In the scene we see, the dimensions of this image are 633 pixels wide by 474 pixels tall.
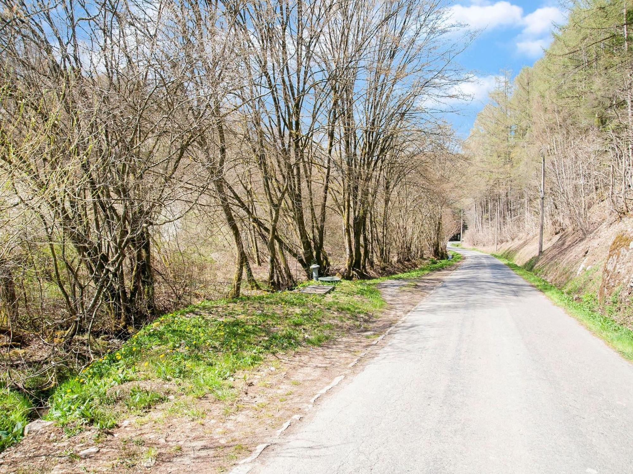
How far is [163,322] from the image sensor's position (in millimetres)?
8203

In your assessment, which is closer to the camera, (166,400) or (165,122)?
(166,400)

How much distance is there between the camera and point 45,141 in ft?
20.8

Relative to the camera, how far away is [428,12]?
15914 mm

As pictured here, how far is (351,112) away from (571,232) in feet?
48.6

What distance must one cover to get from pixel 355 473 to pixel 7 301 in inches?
243

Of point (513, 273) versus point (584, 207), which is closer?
point (584, 207)

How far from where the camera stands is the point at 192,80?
7.66m

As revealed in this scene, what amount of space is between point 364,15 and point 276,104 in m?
5.69

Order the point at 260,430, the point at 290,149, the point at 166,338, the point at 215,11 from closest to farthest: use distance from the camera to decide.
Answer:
1. the point at 260,430
2. the point at 166,338
3. the point at 215,11
4. the point at 290,149

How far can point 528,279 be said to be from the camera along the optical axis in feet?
57.9

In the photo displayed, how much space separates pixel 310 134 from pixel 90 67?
6.81m

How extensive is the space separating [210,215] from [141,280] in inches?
114

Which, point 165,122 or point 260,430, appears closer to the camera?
point 260,430

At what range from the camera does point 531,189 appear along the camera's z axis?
38.2 metres

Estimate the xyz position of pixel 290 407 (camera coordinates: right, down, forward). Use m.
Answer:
(-0.31, 2.01, 4.57)

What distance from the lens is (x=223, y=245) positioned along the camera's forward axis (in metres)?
13.2

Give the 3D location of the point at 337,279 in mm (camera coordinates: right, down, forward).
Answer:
(773, 1528, 14039)

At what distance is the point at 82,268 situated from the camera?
8227 mm

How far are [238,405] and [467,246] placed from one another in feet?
253

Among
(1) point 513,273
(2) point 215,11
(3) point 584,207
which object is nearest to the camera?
(2) point 215,11

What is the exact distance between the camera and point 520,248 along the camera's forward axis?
34.0 m

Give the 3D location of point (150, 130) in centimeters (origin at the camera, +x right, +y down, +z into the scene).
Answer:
(-318, -205, 741)
